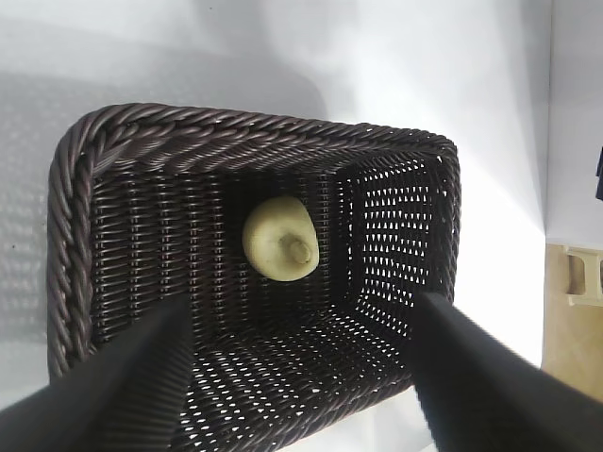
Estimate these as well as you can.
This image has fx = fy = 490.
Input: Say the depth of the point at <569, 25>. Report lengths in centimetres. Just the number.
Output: 65.8
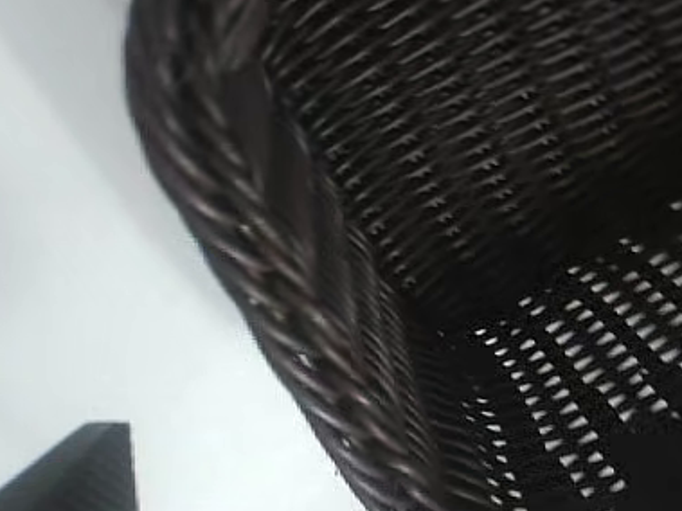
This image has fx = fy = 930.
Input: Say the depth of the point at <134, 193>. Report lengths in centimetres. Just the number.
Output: 28.6
